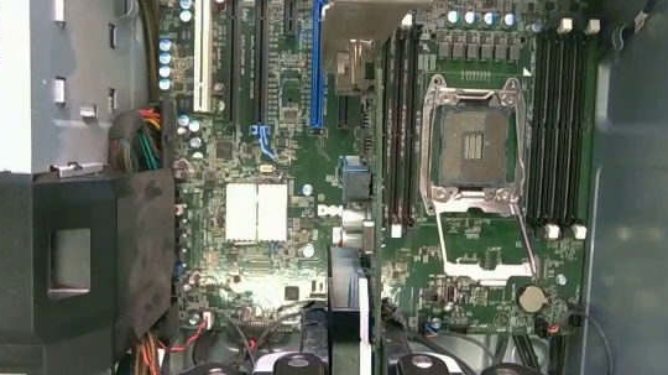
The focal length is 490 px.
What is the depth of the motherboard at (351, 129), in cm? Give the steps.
Physical size ~ 30.4 cm
Endpoints: (177, 129), (591, 129)
Size in pixels = 591 - 177 = 414 px
Distance from the camera = focal length * physical size / size in pixels = 490 * 30.4 / 414 = 36.0 cm
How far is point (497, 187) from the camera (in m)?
0.360
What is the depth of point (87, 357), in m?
0.236
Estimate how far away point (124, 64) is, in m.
0.311
